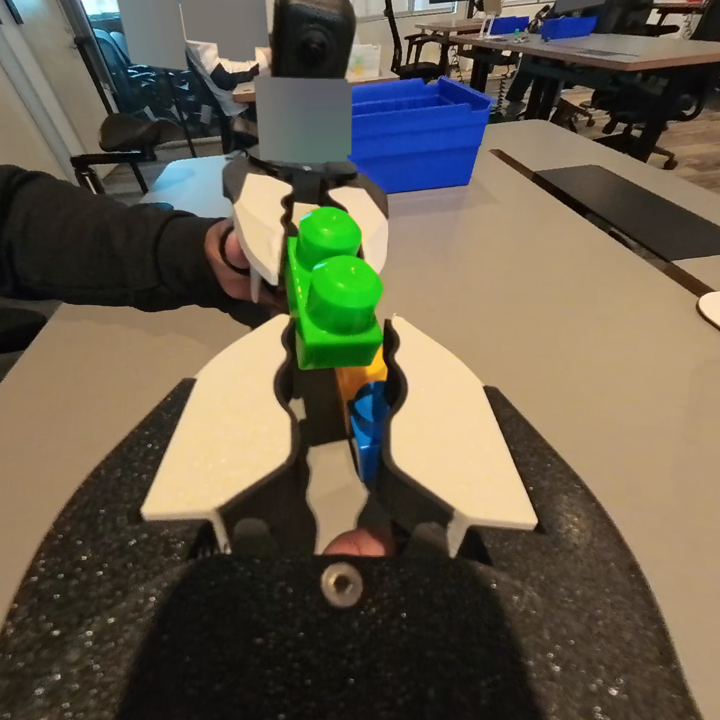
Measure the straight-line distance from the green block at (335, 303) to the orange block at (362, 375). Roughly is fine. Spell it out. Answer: Three inches
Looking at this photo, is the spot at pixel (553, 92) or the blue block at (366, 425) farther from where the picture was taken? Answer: The spot at pixel (553, 92)
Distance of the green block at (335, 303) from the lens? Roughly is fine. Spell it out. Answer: Five inches
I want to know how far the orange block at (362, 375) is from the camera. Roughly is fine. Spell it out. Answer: Eight inches
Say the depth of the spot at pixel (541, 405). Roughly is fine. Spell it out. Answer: Nine inches
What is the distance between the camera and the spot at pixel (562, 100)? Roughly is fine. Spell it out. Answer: One hundred fourteen inches
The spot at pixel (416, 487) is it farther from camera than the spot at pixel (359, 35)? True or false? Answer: False
